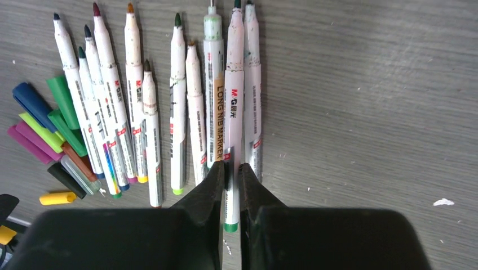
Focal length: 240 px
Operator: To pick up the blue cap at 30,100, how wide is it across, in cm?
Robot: 1.5 cm
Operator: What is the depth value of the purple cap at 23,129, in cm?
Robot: 20.3 cm
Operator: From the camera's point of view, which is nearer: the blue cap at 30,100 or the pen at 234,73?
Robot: The pen
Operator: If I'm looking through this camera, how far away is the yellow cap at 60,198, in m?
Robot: 0.250 m
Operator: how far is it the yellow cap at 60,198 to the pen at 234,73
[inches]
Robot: 9.5 in
